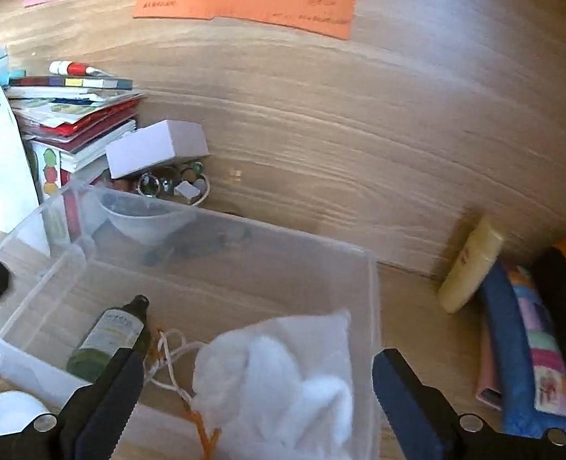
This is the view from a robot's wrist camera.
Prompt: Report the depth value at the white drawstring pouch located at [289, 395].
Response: Approximately 16 centimeters.

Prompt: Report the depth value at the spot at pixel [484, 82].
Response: Approximately 24 centimeters.

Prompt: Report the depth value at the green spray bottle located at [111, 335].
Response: Approximately 17 centimeters.

